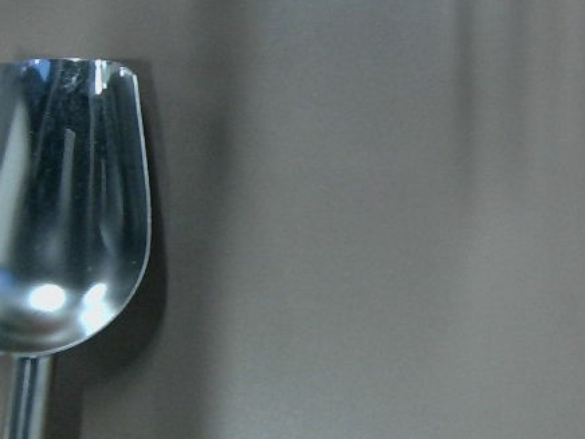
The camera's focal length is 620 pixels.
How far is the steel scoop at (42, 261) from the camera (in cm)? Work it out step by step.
True size ≈ 17.1 cm
Edges: (42, 59), (42, 424)
Size in the image = 424 - 59 = 365 px
Distance from the camera = focal length * true size / size in the image = 620 * 17.1 / 365 = 29.0 cm
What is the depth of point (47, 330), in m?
0.277
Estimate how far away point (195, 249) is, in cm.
32.2
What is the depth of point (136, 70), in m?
0.324
